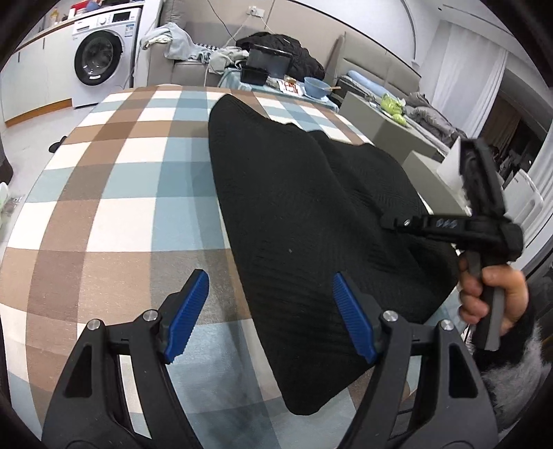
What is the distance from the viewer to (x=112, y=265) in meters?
0.162

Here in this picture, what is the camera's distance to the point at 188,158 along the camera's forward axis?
0.303 metres

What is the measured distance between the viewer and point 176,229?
0.215 m

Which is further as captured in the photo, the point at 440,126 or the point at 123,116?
the point at 440,126

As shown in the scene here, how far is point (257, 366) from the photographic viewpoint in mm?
146

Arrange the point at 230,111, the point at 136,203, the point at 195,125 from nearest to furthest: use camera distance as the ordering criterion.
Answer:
the point at 136,203 < the point at 230,111 < the point at 195,125

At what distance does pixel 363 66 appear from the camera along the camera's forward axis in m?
2.740

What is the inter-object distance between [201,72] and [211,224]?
1.894 metres

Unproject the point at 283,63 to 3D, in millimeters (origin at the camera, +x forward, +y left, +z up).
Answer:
(1263, -95, 1122)

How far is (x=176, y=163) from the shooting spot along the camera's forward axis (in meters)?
0.288

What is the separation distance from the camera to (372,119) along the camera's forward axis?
96.0cm

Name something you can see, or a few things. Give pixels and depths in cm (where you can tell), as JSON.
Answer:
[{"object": "blue bowl", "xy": [316, 86], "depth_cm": 128.0}, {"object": "grey cabinet", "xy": [373, 114], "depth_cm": 95.3}, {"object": "washing machine", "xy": [100, 58]}, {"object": "black knitted garment", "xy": [294, 207], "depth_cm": 21.1}, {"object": "checked tablecloth", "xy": [121, 172], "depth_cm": 24.3}]

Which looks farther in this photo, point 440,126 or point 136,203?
point 440,126

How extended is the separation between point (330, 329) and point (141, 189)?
0.259 metres

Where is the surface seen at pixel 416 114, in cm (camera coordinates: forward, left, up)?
(226.5, -209.5, 147.1)

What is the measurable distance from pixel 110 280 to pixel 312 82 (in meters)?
1.694

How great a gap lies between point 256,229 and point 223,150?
120 mm

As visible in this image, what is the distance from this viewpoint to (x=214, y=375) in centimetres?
13.1
